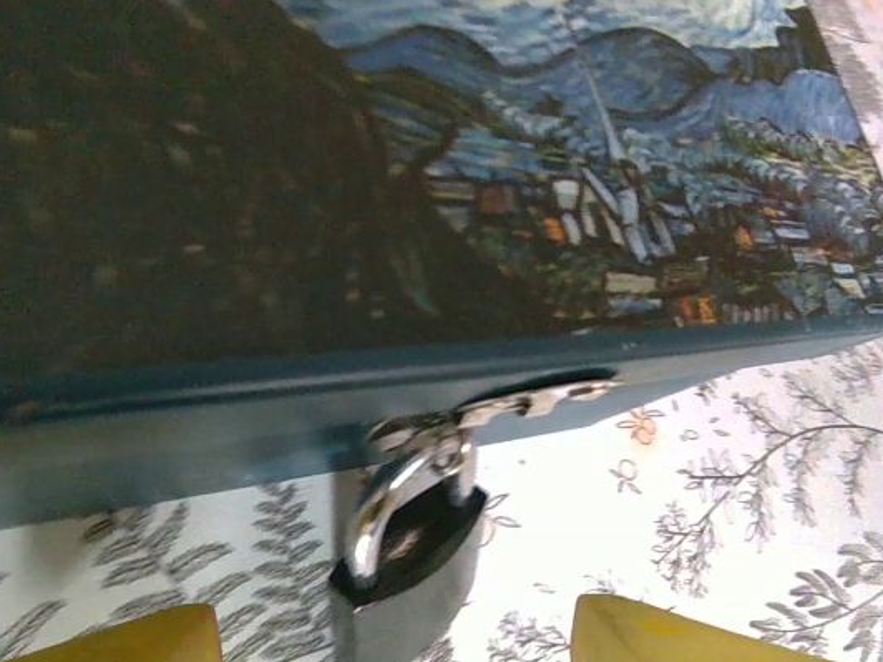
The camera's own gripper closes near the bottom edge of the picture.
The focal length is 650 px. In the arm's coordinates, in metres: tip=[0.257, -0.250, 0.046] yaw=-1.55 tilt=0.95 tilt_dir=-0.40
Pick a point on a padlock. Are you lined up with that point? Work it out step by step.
Padlock: at (409, 569)
Where the gripper would land if lowered straight down: (363, 634)
Offset right in the image ≈ 0.004 m
Offset up in the image ≈ 0.009 m
Image right, in the arm's axes = (cos(yaw), sin(yaw)) = (cos(-1.55), sin(-1.55)) = (0.021, -1.000)
Image up, in the arm's axes = (-sin(yaw), cos(yaw)) = (1.000, 0.021)
Move = offset right * image right + offset up * image up = 0.004 * (0.021, -1.000) + 0.009 * (1.000, 0.021) = (0.009, -0.004) m
Target = tip + move = (0.257, -0.250) + (0.009, -0.004) = (0.266, -0.254) m
Distance to move = sqrt(0.009^2 + (-0.004)^2) = 0.010 m
Lined up (within 0.02 m)? 0.010 < 0.02, so yes
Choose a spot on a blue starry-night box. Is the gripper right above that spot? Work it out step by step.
Blue starry-night box: at (346, 180)
Where the gripper would land if lowered straight down: (363, 634)
Offset right in the image ≈ -0.029 m
Offset up in the image ≈ 0.036 m
Image right, in the arm's axes = (cos(yaw), sin(yaw)) = (cos(-1.55), sin(-1.55)) = (0.021, -1.000)
Image up, in the arm's axes = (-sin(yaw), cos(yaw)) = (1.000, 0.021)
Move = offset right * image right + offset up * image up = -0.029 * (0.021, -1.000) + 0.036 * (1.000, 0.021) = (0.035, 0.030) m
Target = tip + move = (0.257, -0.250) + (0.035, 0.030) = (0.292, -0.220) m
Distance to move = sqrt(0.035^2 + 0.030^2) = 0.046 m
Lined up (within 0.02 m)? 0.046 >= 0.02, so no
